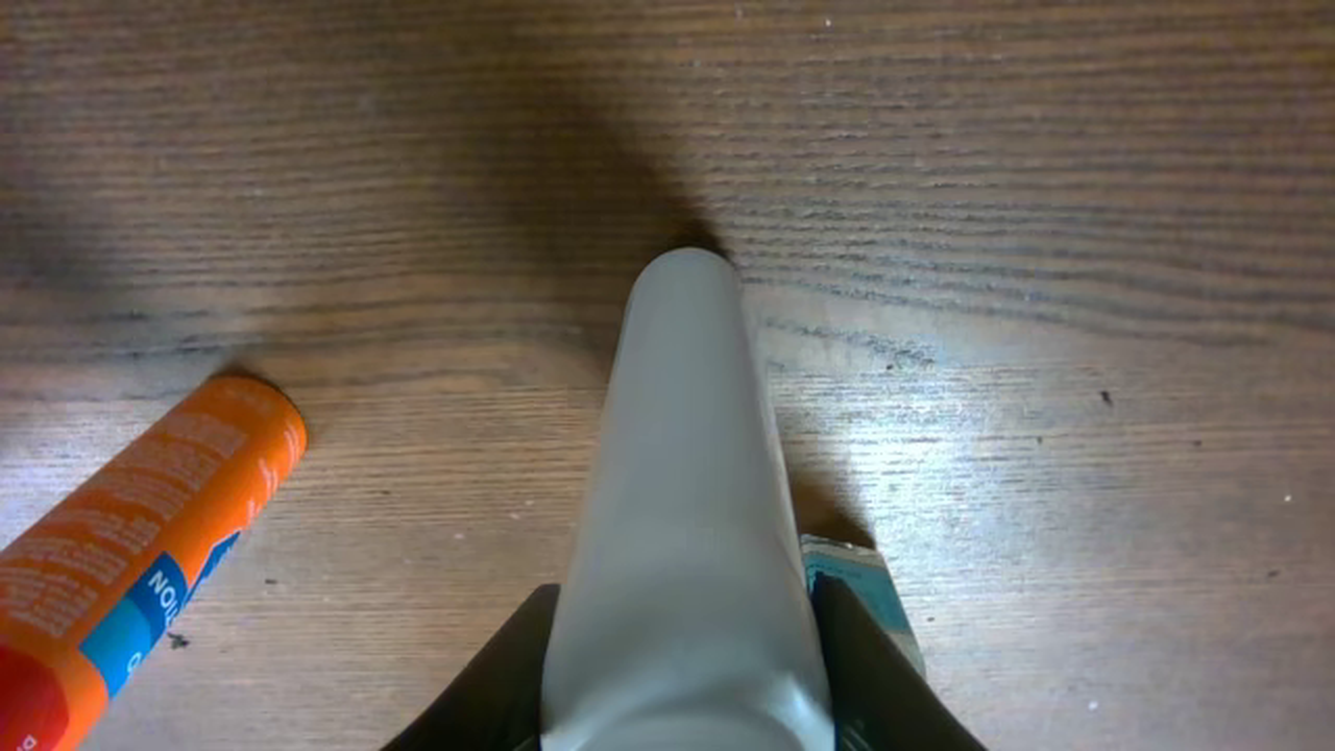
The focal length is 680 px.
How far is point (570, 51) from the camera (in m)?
0.125
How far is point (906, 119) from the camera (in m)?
0.132
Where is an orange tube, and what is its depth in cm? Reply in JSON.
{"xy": [128, 553], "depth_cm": 11.4}
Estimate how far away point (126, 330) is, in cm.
15.2
